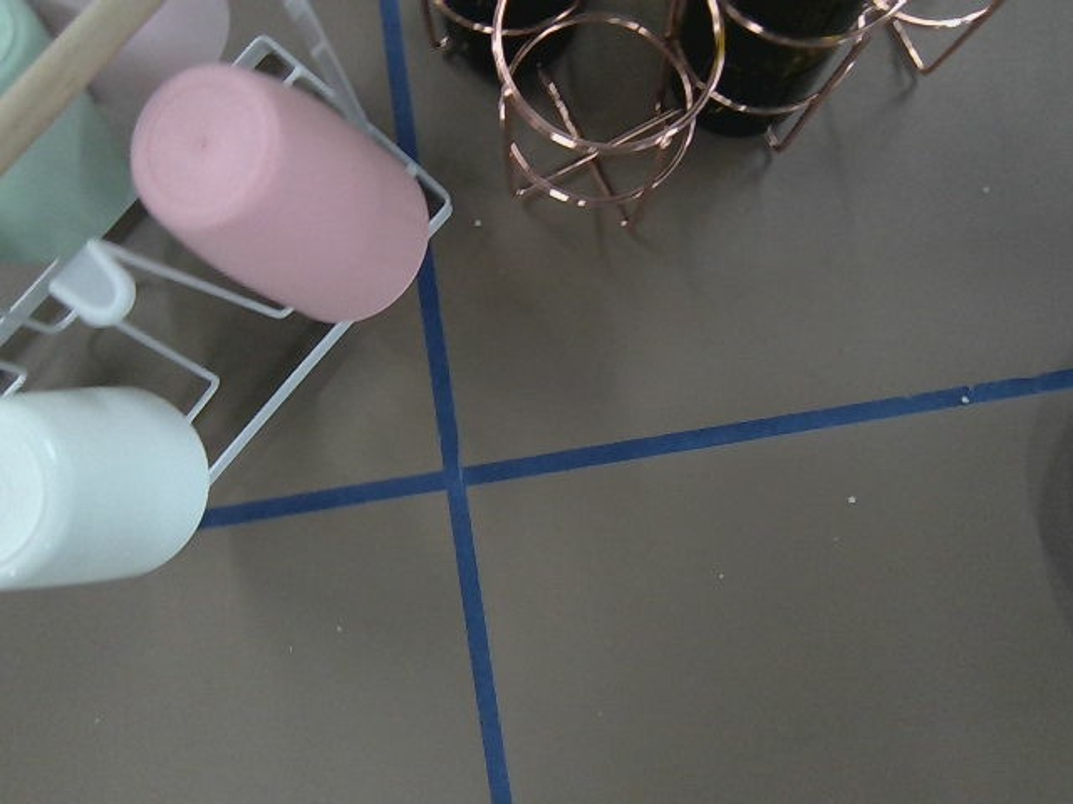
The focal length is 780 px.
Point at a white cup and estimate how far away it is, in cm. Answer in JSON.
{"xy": [103, 464], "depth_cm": 25.0}
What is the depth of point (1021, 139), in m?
0.406
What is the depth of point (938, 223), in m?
0.403
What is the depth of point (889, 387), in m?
0.396
